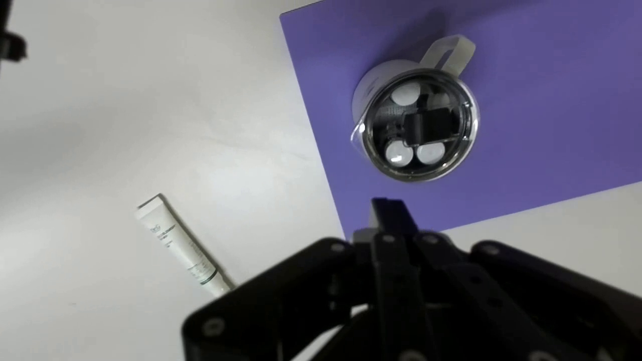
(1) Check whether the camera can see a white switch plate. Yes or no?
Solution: No.
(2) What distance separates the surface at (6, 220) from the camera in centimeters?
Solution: 40.9cm.
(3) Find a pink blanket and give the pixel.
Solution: Not in this picture.
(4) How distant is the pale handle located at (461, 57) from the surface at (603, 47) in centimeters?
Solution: 17.7cm.
